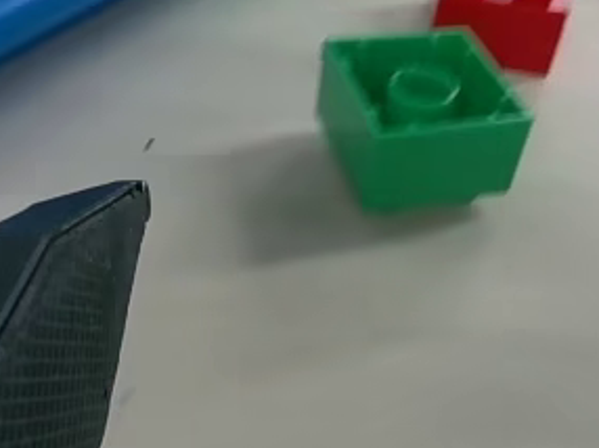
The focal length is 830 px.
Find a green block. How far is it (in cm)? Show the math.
Position in the image: (424, 120)
Opposite edges: (324, 129), (527, 110)
Span in pixels = sqrt((527 - 324)^2 + (129 - 110)^2) = 204 px
Actual span: about 4.2 cm
Depth = focal length * actual span / span in pixels = 830 * 4.2 / 204 = 17.1 cm
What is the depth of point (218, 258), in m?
0.156
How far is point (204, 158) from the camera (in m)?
0.177
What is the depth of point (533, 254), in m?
0.167
